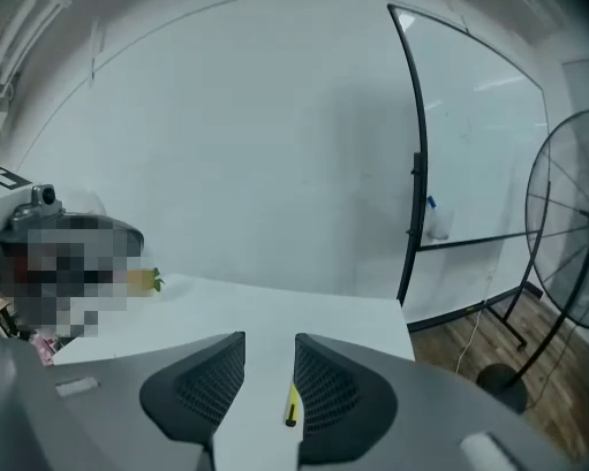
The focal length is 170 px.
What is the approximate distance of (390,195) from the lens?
798mm

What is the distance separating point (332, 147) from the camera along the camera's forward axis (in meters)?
0.73

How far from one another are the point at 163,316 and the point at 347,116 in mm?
1050

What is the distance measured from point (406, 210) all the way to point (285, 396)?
92.1cm

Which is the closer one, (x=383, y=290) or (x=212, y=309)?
(x=212, y=309)

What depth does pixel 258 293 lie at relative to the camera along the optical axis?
0.53 metres

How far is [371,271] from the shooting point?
0.92 metres

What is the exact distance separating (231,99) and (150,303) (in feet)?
3.00

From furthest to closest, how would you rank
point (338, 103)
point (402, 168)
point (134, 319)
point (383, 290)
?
point (383, 290) → point (402, 168) → point (338, 103) → point (134, 319)

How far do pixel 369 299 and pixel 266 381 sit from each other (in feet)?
1.10

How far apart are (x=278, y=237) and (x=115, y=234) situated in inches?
29.60

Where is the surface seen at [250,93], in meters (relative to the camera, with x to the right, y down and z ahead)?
(-0.176, -0.633, 0.649)

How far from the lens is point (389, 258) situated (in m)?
0.90

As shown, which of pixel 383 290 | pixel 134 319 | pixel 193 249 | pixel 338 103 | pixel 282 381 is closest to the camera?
pixel 282 381

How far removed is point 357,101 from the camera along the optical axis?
67.1cm

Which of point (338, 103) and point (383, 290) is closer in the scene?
point (338, 103)

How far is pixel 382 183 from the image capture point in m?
0.78

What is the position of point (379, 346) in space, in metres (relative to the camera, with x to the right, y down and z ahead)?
(0.186, 0.228, 0.312)

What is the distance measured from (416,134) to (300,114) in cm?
55.8

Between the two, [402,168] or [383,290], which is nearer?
[402,168]

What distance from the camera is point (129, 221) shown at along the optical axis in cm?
79.9

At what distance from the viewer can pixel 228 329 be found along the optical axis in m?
0.39

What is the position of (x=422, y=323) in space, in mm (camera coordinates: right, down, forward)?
(979, 629, 1078)
